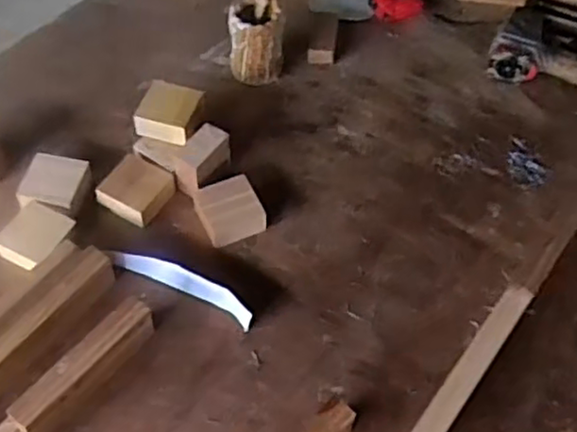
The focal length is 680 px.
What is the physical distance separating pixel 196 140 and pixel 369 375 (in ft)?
0.997

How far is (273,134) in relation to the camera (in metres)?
0.807

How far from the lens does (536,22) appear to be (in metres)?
0.856

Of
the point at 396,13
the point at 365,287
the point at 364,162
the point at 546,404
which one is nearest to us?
the point at 546,404

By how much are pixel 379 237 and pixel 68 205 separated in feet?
1.083

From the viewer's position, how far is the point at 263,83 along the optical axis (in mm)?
847

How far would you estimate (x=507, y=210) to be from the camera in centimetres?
74.3

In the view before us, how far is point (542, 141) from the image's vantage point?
803 mm

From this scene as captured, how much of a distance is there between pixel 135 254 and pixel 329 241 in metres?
0.203

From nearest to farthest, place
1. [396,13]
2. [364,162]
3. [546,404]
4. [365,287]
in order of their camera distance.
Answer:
[546,404] < [365,287] < [364,162] < [396,13]

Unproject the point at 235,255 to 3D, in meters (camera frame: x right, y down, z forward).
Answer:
(-0.056, 0.042, 0.717)

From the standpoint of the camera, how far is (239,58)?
81.5cm

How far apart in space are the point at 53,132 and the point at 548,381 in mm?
589

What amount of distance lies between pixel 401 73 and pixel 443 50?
8.0 centimetres

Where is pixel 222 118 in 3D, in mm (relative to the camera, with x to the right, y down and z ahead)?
(-80, -118, 818)

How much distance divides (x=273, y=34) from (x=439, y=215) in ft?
0.933

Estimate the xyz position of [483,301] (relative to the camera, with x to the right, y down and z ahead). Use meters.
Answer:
(0.196, 0.086, 0.683)

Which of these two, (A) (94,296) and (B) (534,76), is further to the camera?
(B) (534,76)

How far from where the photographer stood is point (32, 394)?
56.9 centimetres

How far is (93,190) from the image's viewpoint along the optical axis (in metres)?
0.728

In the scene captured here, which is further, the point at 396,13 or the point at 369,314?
the point at 396,13

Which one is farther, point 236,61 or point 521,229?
point 236,61

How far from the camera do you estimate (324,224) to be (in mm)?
730
